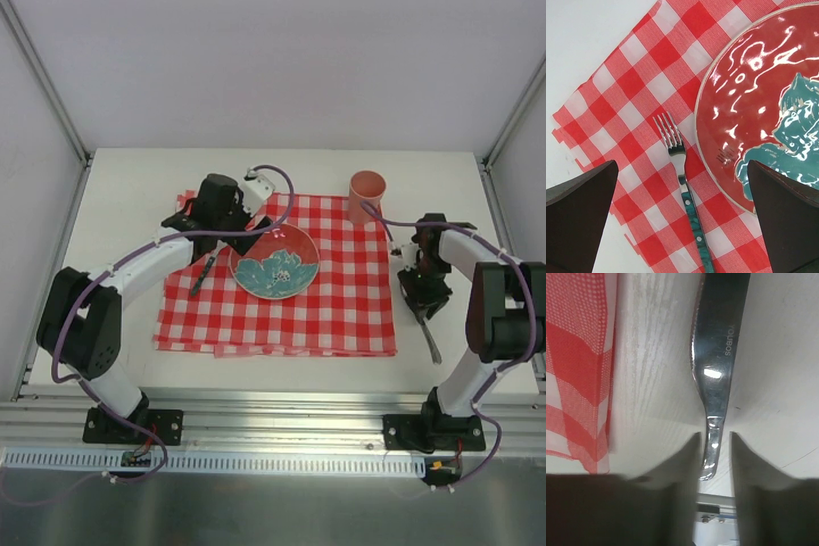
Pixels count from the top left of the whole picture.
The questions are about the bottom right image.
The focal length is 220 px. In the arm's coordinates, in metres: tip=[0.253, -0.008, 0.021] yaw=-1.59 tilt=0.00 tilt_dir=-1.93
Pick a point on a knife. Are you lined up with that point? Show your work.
Knife: pixel (719, 370)
Spot straight below the gripper: (714, 438)
Gap right in the picture ~ 0.002 m
Gap up in the picture ~ 0.062 m
Picture right, in the arm's axes = (cos(yaw), sin(yaw)) = (cos(-1.59), sin(-1.59)) = (-0.019, -1.000)
Picture up, in the arm's axes = (-sin(yaw), cos(yaw)) = (1.000, -0.019)
Move = gap right * picture right + gap up * picture up = 0.002 * (-0.019, -1.000) + 0.062 * (1.000, -0.019) = (0.062, -0.003) m
Goal = tip + move = (0.253, -0.008) + (0.062, -0.003) = (0.315, -0.011) m
Distance to move = sqrt(0.062**2 + (-0.003)**2) = 0.062 m
Lined up (within 0.02 m)? 0.062 >= 0.02, so no
